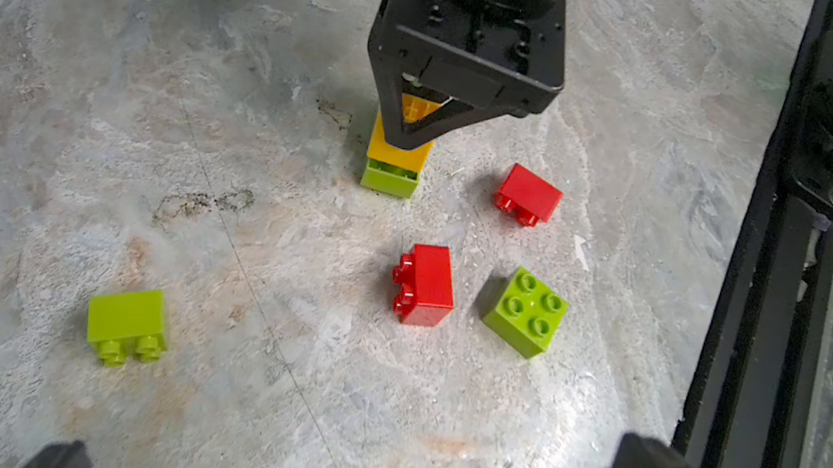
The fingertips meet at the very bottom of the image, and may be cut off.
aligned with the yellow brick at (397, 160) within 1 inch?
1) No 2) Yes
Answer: 1
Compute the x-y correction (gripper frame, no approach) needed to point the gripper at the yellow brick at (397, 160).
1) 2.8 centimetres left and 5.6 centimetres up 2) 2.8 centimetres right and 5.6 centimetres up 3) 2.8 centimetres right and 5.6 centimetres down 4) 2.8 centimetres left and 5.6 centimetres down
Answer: 3
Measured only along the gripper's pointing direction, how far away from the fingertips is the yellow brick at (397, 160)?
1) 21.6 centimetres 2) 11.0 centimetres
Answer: 1
